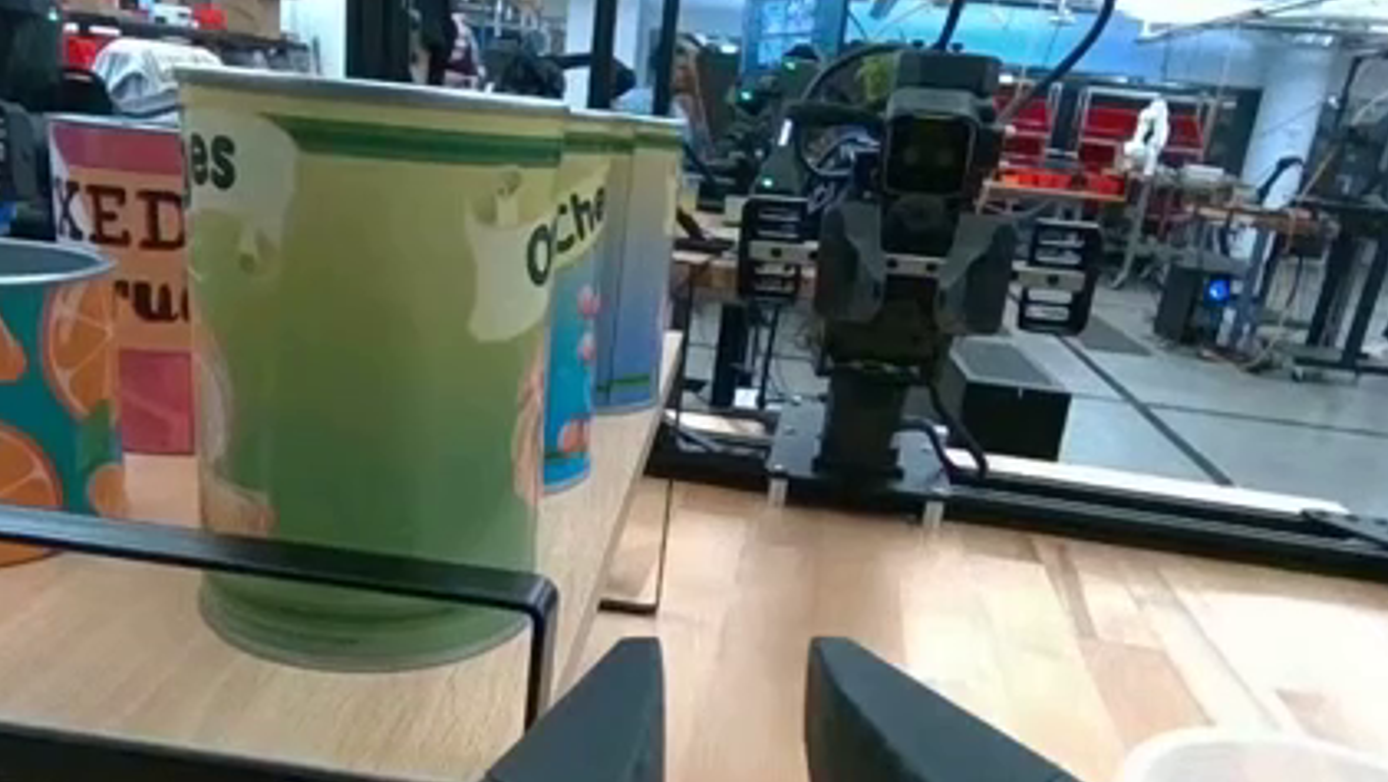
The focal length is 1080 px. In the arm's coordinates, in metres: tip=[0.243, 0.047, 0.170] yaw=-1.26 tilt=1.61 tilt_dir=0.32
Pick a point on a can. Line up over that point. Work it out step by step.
Can: at (367, 186)
Spot straight below the gripper: below the picture
Gap right in the picture ≈ -0.057 m
Gap up in the picture ≈ 0.074 m
Picture right, in the arm's axes = (cos(yaw), sin(yaw)) = (cos(-1.26), sin(-1.26)) = (0.306, -0.952)
Picture up, in the arm's axes = (-sin(yaw), cos(yaw)) = (0.952, 0.306)
Move = gap right * picture right + gap up * picture up = -0.057 * (0.306, -0.952) + 0.074 * (0.952, 0.306) = (0.053, 0.077) m
Target = tip + move = (0.243, 0.047) + (0.053, 0.077) = (0.296, 0.124) m
Length of the move = sqrt(0.053^2 + 0.077^2) = 0.093 m
Lined up already (within 0.02 m)? 0.093 >= 0.02, so no
